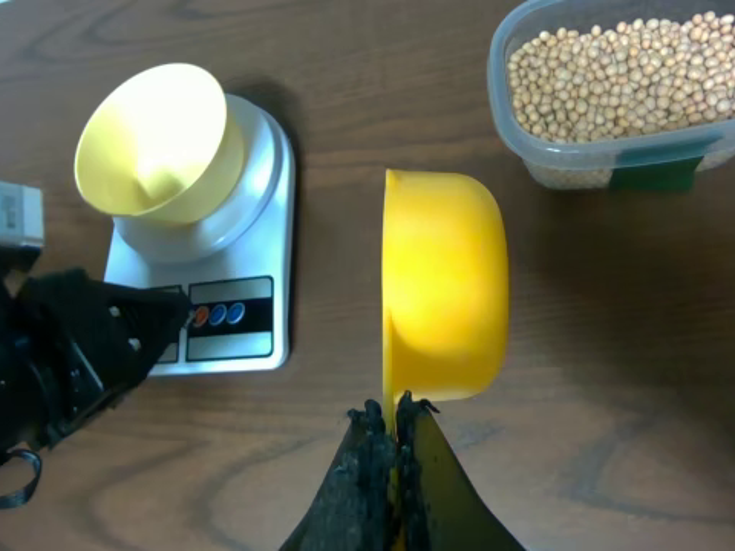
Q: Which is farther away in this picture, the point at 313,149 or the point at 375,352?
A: The point at 313,149.
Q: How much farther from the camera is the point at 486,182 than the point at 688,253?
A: 54 millimetres.
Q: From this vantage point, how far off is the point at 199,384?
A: 353 millimetres.
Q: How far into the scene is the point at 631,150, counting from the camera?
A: 245 millimetres.
